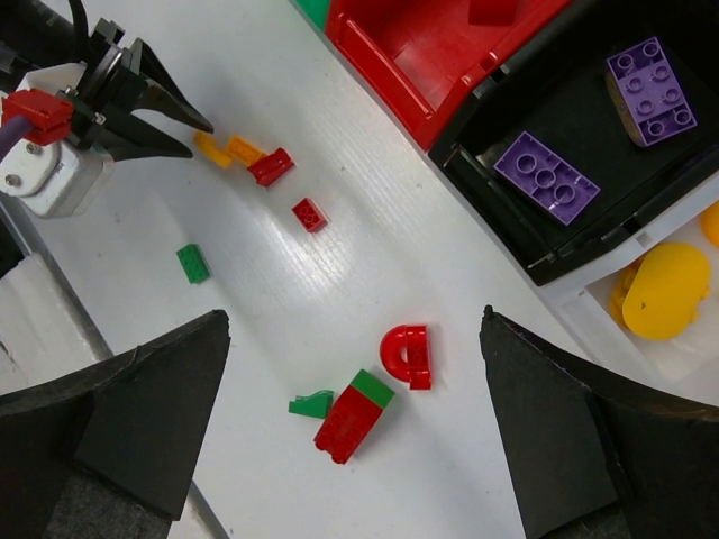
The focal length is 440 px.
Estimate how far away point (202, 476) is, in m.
0.394
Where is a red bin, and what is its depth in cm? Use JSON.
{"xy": [382, 56], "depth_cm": 29.8}
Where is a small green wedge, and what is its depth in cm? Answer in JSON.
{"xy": [311, 404], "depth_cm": 35.2}
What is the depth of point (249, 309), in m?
0.378
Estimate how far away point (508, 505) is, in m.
0.330
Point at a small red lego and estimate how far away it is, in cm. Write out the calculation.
Position in the image: (309, 213)
Endpoints: (298, 202), (320, 229)
Size in pixels = √((320 − 298)² + (229 − 202)²) = 35 px
Real size ≈ 2.8 cm
Depth = focal length × real size / size in pixels = 440 × 2.8 / 35 = 35.2 cm
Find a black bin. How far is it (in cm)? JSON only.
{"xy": [529, 241], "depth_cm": 28.3}
